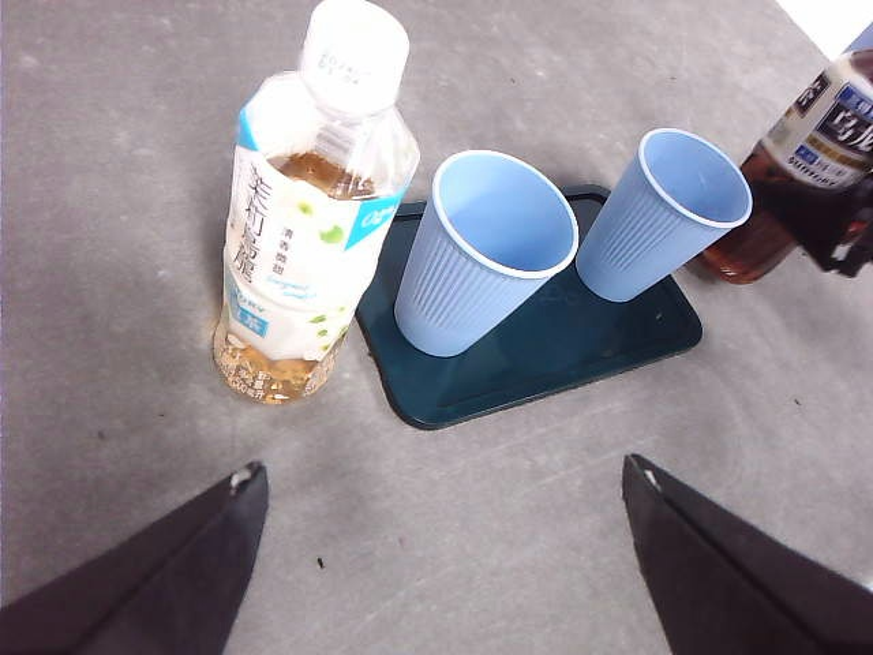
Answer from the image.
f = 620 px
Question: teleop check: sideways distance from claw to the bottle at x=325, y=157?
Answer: 4.1cm to the left

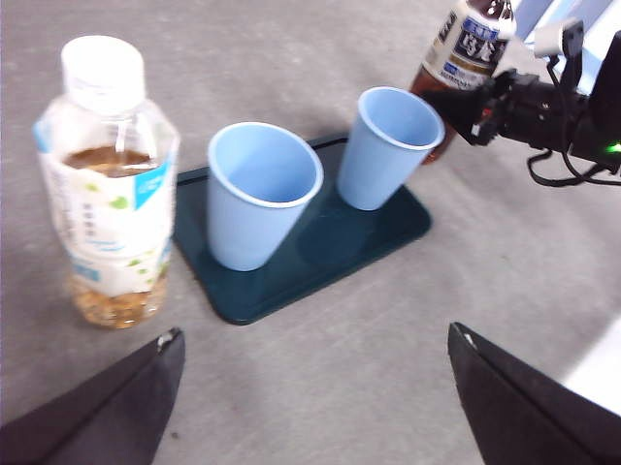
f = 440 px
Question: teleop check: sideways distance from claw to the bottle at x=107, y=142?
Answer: 9.7cm to the left

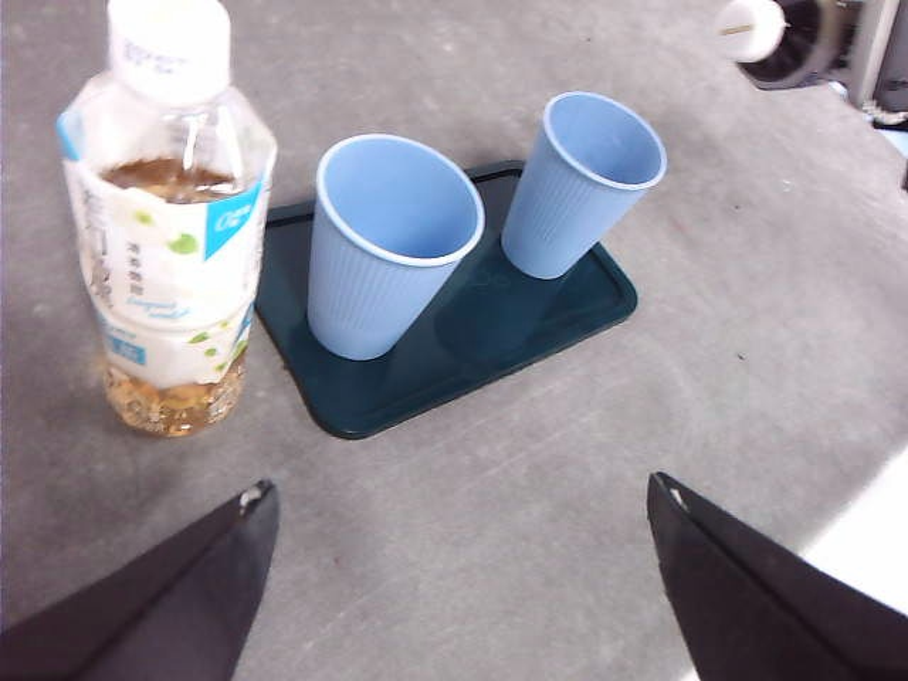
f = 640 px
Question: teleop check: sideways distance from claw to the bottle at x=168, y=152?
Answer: 8.9cm to the left

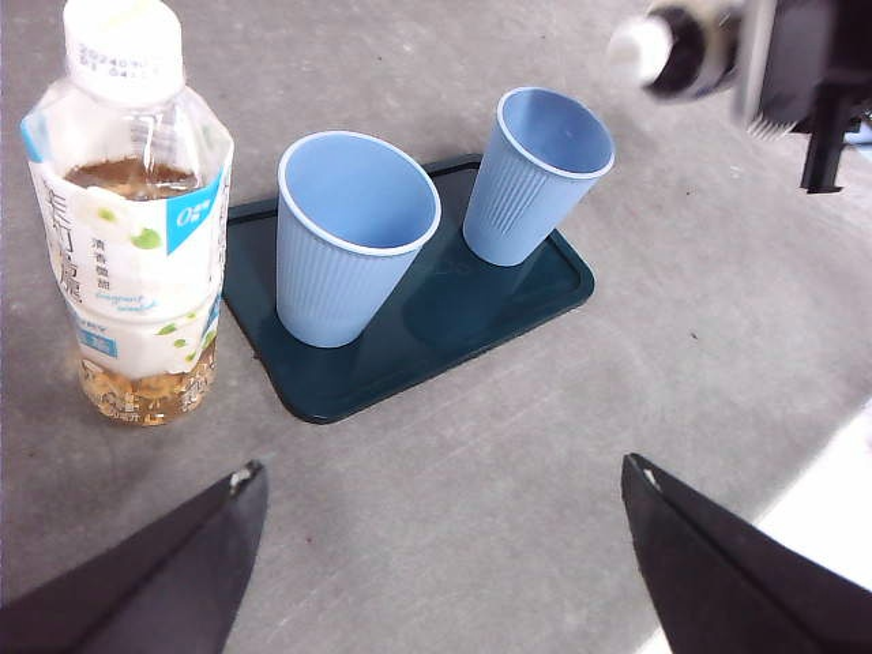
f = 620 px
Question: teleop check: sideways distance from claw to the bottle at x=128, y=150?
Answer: 9.9cm to the left

